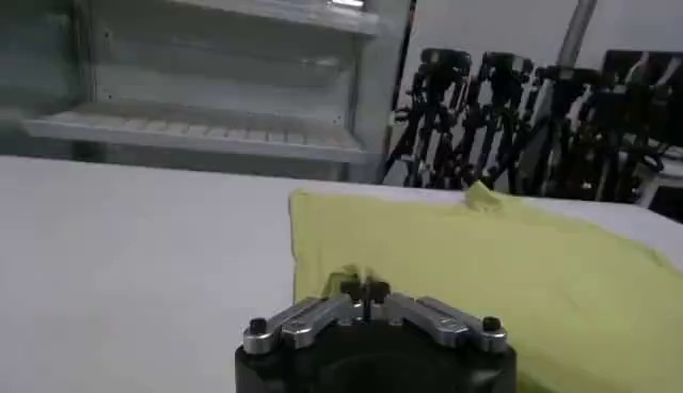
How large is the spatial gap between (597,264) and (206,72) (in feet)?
4.07

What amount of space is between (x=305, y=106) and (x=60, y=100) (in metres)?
0.76

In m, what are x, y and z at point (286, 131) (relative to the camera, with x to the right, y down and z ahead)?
(-0.182, -0.225, 1.149)

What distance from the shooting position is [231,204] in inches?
18.24

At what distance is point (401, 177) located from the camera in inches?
52.08

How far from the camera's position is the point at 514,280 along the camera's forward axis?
1.276 feet

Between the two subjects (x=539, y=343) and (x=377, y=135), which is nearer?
(x=539, y=343)

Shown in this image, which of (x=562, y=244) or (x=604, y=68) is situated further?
(x=604, y=68)

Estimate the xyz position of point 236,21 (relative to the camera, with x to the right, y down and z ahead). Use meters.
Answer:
(-0.361, -0.609, 1.193)

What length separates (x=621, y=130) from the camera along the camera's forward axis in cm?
134.2

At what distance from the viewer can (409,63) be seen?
5.020 feet

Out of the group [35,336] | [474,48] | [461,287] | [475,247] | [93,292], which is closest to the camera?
[35,336]

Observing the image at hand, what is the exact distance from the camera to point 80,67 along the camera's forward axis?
44.64 inches

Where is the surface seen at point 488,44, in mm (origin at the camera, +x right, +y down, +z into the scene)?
(660, -709, 1585)

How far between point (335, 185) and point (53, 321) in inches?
15.63

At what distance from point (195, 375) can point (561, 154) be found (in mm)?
1525

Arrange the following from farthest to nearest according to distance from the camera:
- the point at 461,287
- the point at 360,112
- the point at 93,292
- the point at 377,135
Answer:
the point at 360,112
the point at 377,135
the point at 461,287
the point at 93,292

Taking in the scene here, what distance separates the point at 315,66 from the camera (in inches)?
50.90

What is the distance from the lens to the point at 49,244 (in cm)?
32.9

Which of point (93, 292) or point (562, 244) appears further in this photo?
point (562, 244)

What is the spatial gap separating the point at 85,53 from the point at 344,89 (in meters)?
0.87

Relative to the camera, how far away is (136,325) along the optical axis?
0.26m

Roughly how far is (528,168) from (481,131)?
0.36m
